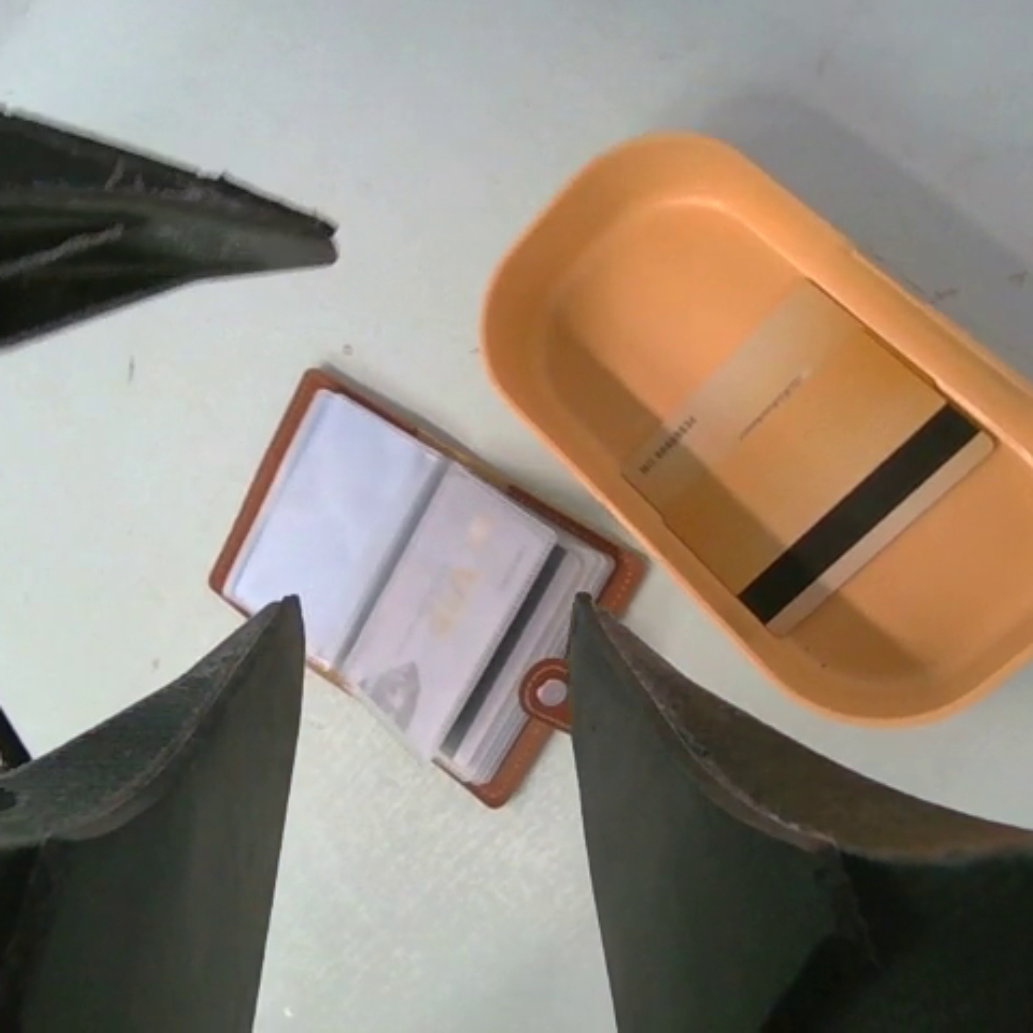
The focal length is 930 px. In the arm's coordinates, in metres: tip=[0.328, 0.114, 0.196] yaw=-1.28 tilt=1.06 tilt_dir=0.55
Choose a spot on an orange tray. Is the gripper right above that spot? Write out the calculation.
Orange tray: at (672, 246)
Where the gripper would land: (660, 621)
Gap right in the image ≈ 0.009 m
Gap up in the image ≈ 0.129 m
Image right, in the arm's axes = (cos(yaw), sin(yaw)) = (cos(-1.28), sin(-1.28)) = (0.287, -0.958)
Image up, in the arm's axes = (-sin(yaw), cos(yaw)) = (0.958, 0.287)
Move = gap right * image right + gap up * image up = 0.009 * (0.287, -0.958) + 0.129 * (0.958, 0.287) = (0.126, 0.028) m
New position = tip + move = (0.328, 0.114) + (0.126, 0.028) = (0.454, 0.142) m
Length of the move = sqrt(0.126^2 + 0.028^2) = 0.129 m
Lined up (within 0.02 m)? 0.129 >= 0.02, so no
